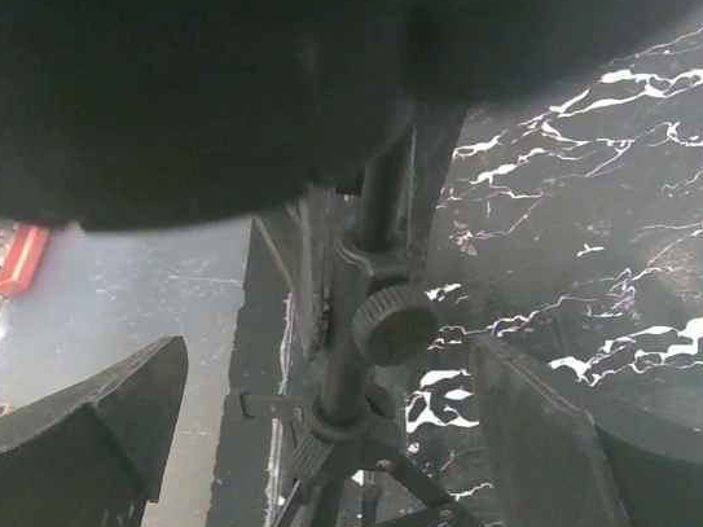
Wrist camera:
1. The black tripod near [381, 323] within 4.2 cm of the fingers' ends? (Y/N)
Y
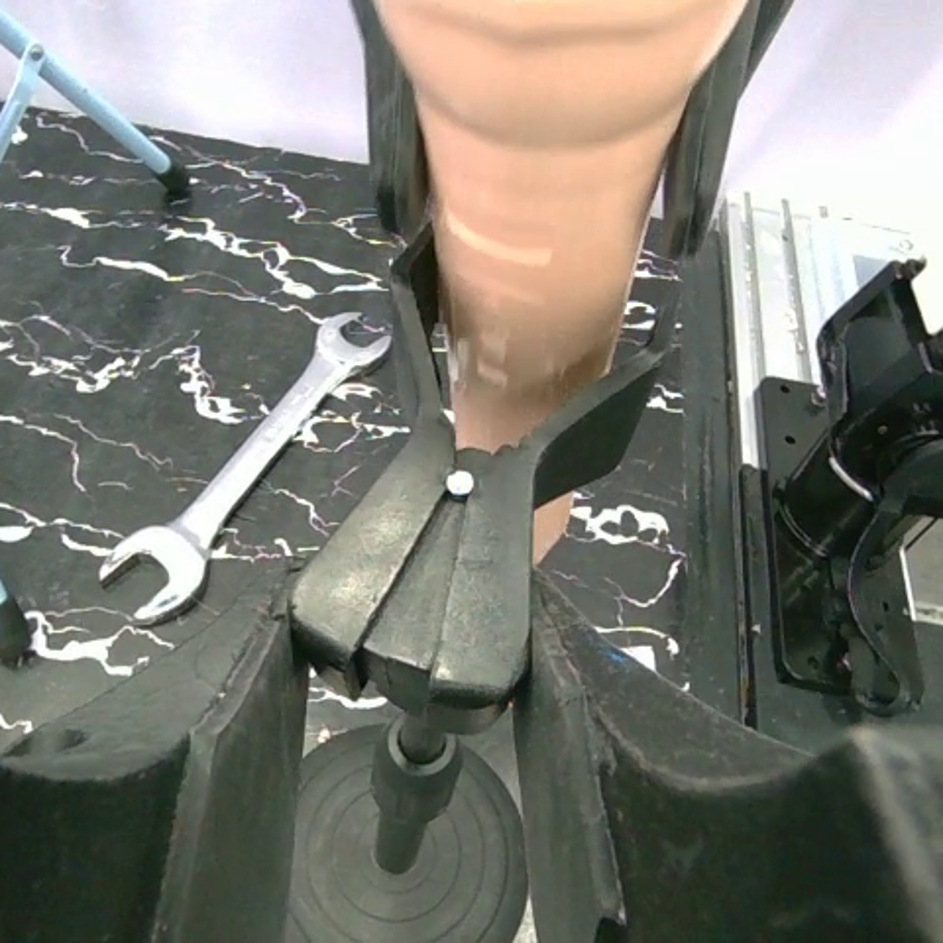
2. The black round-base holder near [454, 898] within 10 cm of the fingers' ends? (Y/N)
N
